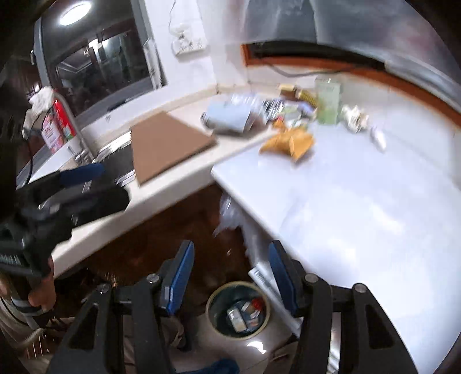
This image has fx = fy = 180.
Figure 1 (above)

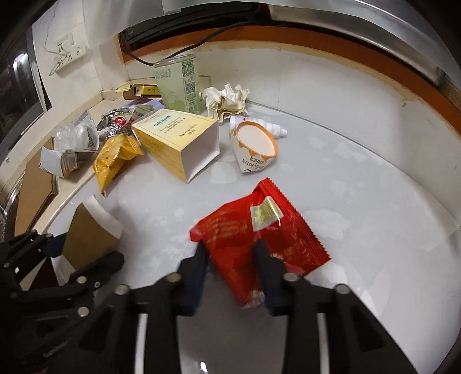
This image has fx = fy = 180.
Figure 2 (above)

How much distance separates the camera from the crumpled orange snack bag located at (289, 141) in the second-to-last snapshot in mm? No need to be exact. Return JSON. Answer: {"answer_mm": 236}
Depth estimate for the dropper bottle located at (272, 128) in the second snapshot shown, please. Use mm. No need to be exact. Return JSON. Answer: {"answer_mm": 202}
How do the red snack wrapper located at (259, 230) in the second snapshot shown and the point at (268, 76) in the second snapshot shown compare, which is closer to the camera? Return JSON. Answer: {"answer": "red snack wrapper located at (259, 230) in the second snapshot shown"}
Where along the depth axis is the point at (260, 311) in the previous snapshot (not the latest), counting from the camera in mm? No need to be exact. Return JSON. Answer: {"answer_mm": 706}
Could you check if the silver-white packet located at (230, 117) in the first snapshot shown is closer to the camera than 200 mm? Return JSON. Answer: {"answer": false}
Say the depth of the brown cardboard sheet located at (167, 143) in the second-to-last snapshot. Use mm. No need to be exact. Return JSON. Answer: {"answer_mm": 372}
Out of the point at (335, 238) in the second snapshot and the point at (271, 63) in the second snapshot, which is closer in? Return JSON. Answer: {"answer": "point at (335, 238) in the second snapshot"}
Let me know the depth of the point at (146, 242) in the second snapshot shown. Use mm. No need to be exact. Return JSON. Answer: {"answer_mm": 140}
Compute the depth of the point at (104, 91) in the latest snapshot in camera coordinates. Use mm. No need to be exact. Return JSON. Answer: {"answer_mm": 461}
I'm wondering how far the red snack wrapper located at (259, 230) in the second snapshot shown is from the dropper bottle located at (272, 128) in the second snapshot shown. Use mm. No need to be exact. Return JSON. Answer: {"answer_mm": 142}
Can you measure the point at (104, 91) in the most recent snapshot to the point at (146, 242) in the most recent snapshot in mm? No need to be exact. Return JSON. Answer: {"answer_mm": 698}
